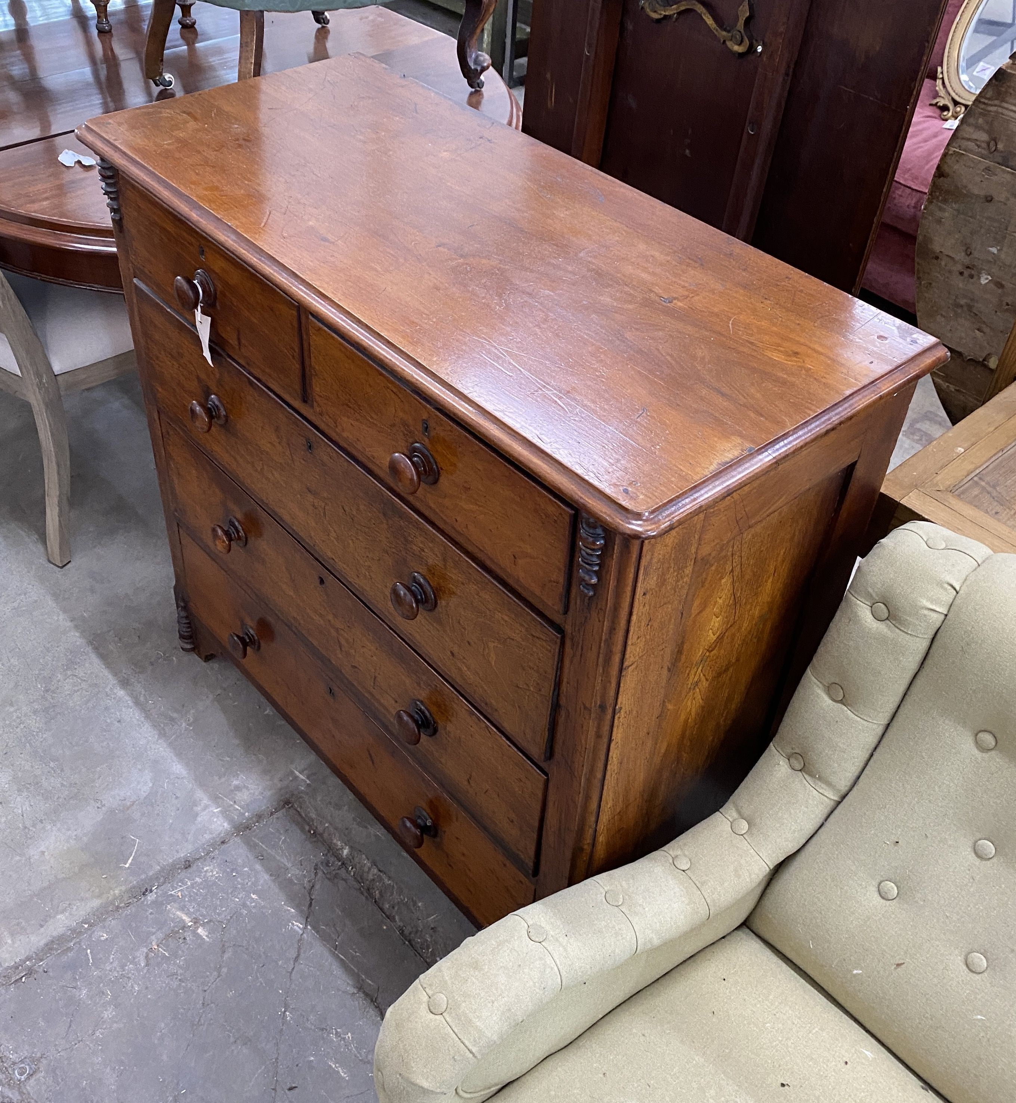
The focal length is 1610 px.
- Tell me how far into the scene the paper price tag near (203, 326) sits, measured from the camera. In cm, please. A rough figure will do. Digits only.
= 173
